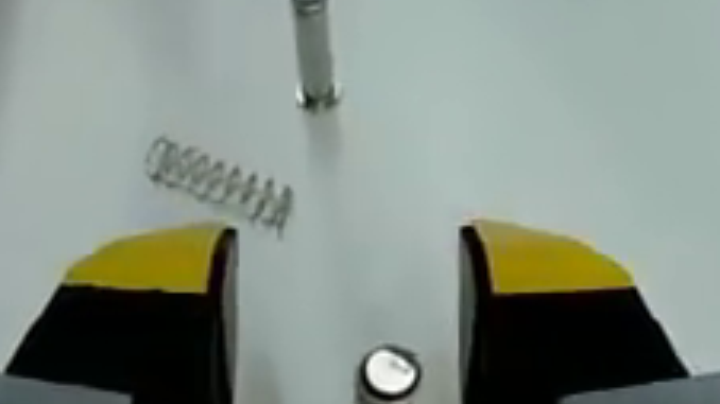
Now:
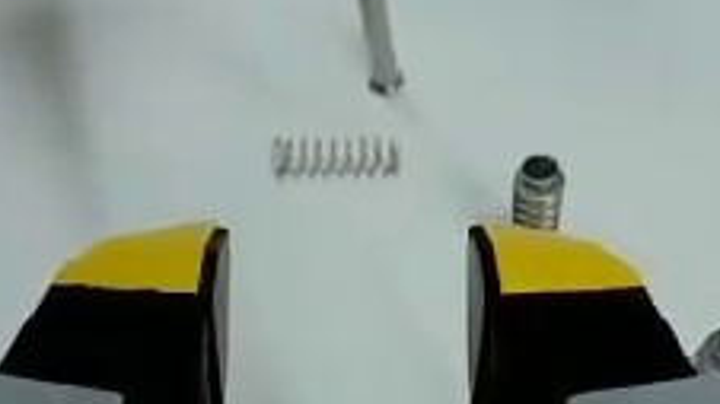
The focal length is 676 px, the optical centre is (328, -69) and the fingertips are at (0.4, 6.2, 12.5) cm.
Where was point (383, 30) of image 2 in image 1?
[321, 46]
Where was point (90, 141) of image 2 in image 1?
[10, 65]
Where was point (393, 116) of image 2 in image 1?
[306, 145]
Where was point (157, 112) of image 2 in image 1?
[70, 59]
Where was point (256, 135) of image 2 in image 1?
[146, 128]
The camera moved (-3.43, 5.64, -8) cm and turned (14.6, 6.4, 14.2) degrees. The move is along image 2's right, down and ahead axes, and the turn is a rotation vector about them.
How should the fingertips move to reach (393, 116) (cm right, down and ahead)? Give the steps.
Same point in image 1: (306, 145)
Lens distortion: small
With the camera's turn undone = (306, 145) rotated by (-14.6, -6.4, -14.2) degrees = (306, 365)
Disparity in y = 365 - 116 = 249 px
Pixels from centre = 365 - (-69) = 434 px
Depth = (focal length · move down - pixels from centre · move ahead) / disparity = (676 · 5.64 - 434 · (-8)) / 249 = (3812.64 - (-3472)) / 249 = 7284.64 / 249 = 29.3 cm
Right of the camera ≈ 2.9 cm
Down from the camera ≈ 8.2 cm
Offset = (right, down, depth) - fingertips = (2.9, 8.2, 29.3) - (0.4, 6.2, 12.5) = (2.5, 2.0, 16.8) cm
If I closed now, would that point be between the fingertips? no
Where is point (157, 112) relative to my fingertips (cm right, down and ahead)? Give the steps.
Same point in image 1: (70, 59)
Lens distortion: noticeable, but triangulation still works here
With the camera's turn undone = (70, 59) rotated by (-14.6, -6.4, -14.2) degrees = (17, 344)
Disparity in y = 344 - 112 = 232 px
Pixels from centre = 344 - (-69) = 413 px
Depth = (focal length · move down - pixels from centre · move ahead) / disparity = (676 · 5.64 - 413 · (-8)) / 232 = (3812.64 - (-3304)) / 232 = 7116.64 / 232 = 30.7 cm
Right of the camera ≈ -8.1 cm
Down from the camera ≈ 8.6 cm
Offset = (right, down, depth) - fingertips = (-8.1, 8.6, 30.7) - (0.4, 6.2, 12.5) = (-8.5, 2.4, 18.2) cm
If I closed now, would that point be between the fingertips? no
